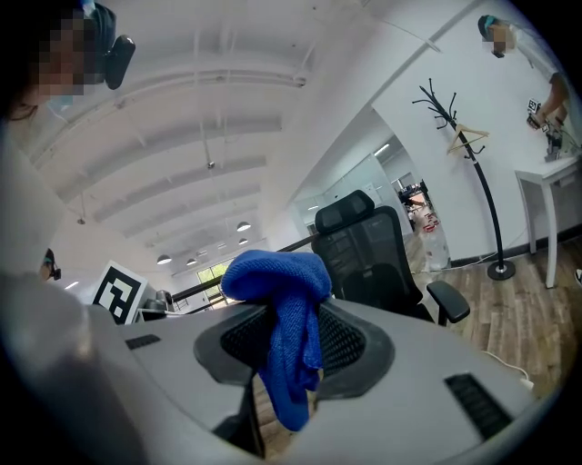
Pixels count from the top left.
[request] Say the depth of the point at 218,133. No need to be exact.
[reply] The point at 218,133 is at a depth of 227 cm.
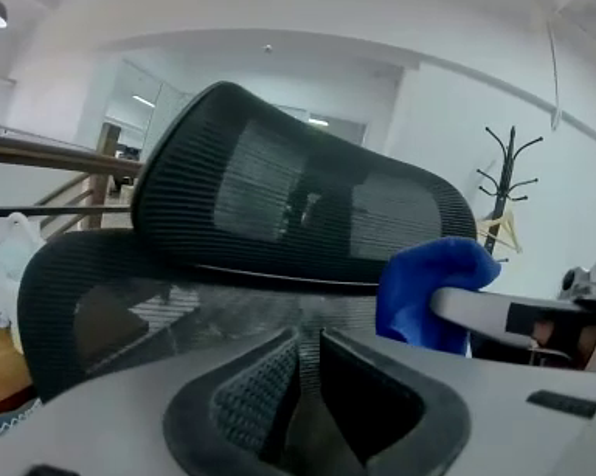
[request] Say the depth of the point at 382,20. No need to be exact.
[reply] The point at 382,20 is at a depth of 111 cm.
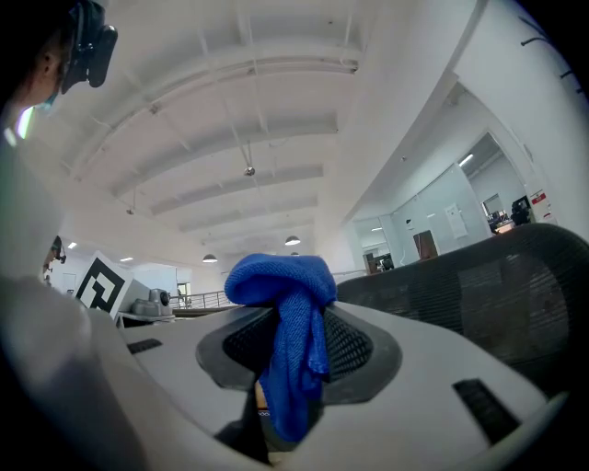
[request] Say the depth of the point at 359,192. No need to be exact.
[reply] The point at 359,192 is at a depth of 216 cm.
